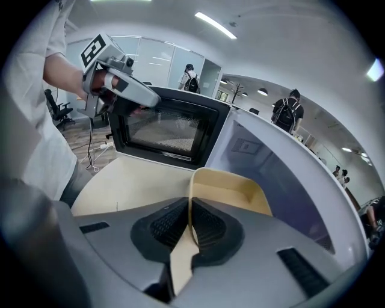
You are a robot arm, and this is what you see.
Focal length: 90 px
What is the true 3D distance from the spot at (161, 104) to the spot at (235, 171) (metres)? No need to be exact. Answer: Approximately 0.33m
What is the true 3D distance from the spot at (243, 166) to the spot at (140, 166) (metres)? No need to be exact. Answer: Approximately 0.39m
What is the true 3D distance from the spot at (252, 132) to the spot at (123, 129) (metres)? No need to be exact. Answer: Approximately 0.35m
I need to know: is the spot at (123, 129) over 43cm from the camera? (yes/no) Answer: No
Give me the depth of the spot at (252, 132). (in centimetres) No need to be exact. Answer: Approximately 15cm
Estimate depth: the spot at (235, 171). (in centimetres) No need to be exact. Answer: Approximately 32cm
